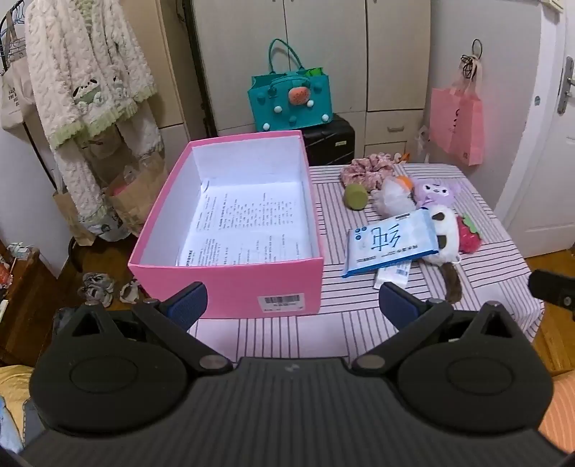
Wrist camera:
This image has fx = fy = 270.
Need depth of pixel x=208, y=215 from the camera. Use inches.
=> 17.9
Could you estimate how far pixel x=124, y=283 is from the camera in inches?
=> 44.3
I'm wondering how far pixel x=124, y=283 is from pixel x=401, y=250. Use inches.
=> 50.6
Would you say pixel x=401, y=250 is behind pixel x=477, y=89, depth-wise, from the camera's view?
=> no
I want to know how far pixel x=65, y=217 is from the camera. Use inches.
=> 39.9
How far from the camera would you say pixel x=130, y=125 is in inches?
=> 38.8
How far does pixel x=178, y=104 lie from the point of view of this shot in inches?
=> 43.0
